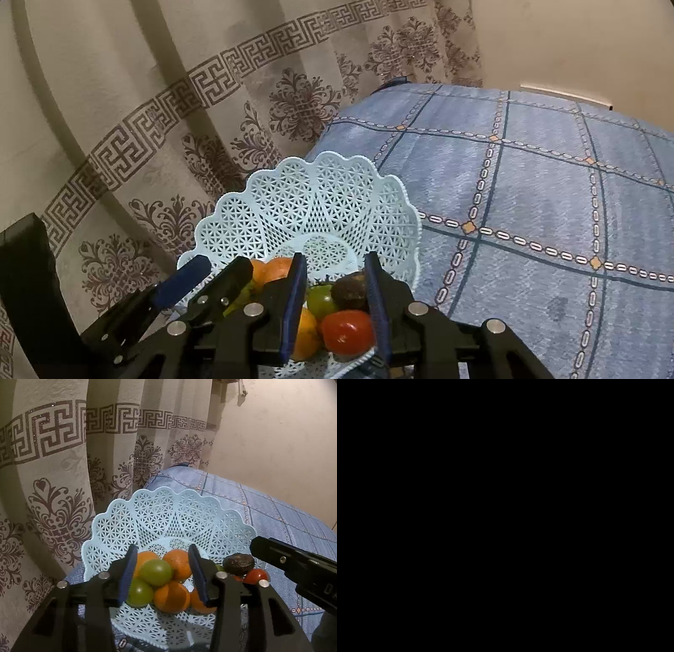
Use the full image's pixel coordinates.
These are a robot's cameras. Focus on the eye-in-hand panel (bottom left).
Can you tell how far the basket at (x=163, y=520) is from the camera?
23.0 cm
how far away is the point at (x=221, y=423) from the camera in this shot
85.0 cm
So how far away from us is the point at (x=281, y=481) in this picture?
86.6 cm
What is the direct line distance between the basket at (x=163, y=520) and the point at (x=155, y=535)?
2.8 cm
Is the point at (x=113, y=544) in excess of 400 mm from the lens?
no
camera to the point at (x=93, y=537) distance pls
14.3 cm
